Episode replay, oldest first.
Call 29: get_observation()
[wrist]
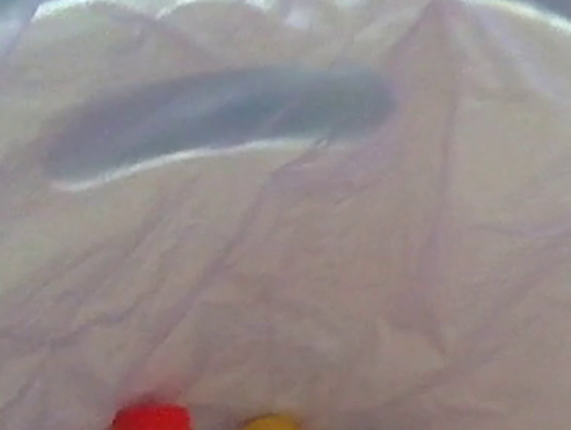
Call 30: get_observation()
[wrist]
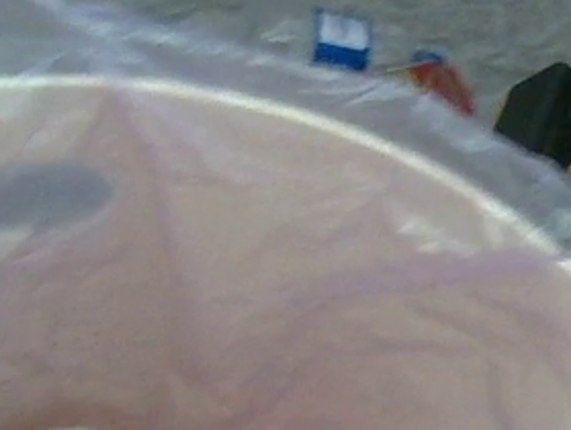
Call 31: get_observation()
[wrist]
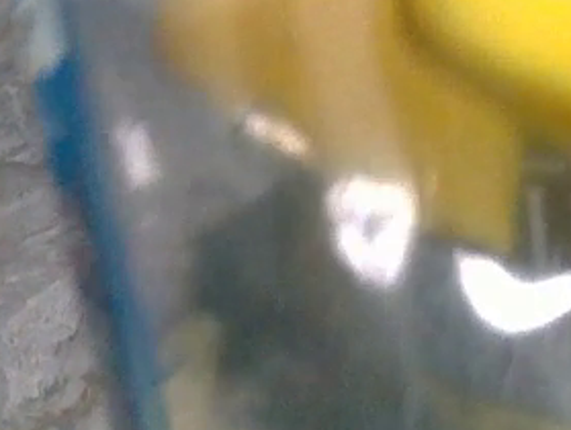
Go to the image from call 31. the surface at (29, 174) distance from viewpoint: 620 mm
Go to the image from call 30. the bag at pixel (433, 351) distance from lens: 230 mm
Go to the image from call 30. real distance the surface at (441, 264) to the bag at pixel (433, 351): 40 mm
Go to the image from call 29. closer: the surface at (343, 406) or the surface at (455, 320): The surface at (455, 320)
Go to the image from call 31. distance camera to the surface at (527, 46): 52 mm
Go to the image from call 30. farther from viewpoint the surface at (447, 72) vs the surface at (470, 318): The surface at (447, 72)
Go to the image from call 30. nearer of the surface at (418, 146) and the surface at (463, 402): The surface at (418, 146)
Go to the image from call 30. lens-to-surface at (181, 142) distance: 189 mm
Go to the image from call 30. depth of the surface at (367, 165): 189 mm
